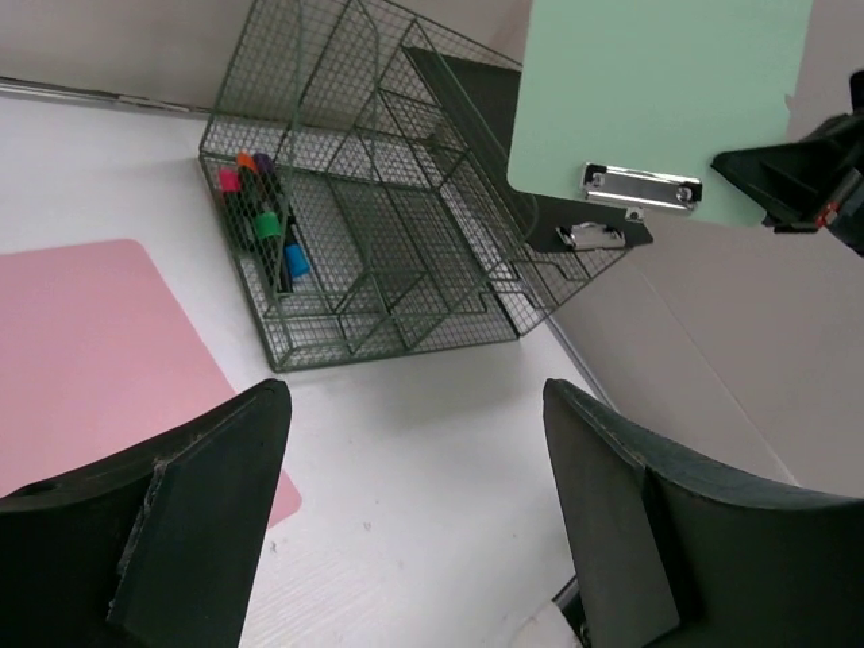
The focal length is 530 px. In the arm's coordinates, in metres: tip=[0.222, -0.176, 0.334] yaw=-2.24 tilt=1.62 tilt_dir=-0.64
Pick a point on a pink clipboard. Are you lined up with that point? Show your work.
Pink clipboard: at (97, 336)
Going straight down, the gripper lands at: (164, 634)
Error right in the image ≈ -0.123 m
Error up in the image ≈ 0.206 m
Image right, in the arm's axes = (cos(yaw), sin(yaw)) = (cos(-2.24), sin(-2.24)) = (-0.620, -0.784)
Image up, in the arm's axes = (-sin(yaw), cos(yaw)) = (0.784, -0.620)
Move = error right × image right + error up × image up = -0.123 × (-0.620, -0.784) + 0.206 × (0.784, -0.620) = (0.238, -0.031) m
Target = tip + move = (0.222, -0.176) + (0.238, -0.031) = (0.460, -0.207) m
Distance to move = √(0.238² + (-0.031)²) = 0.240 m
Lined up (within 0.02 m)? 0.240 ≥ 0.02, so no
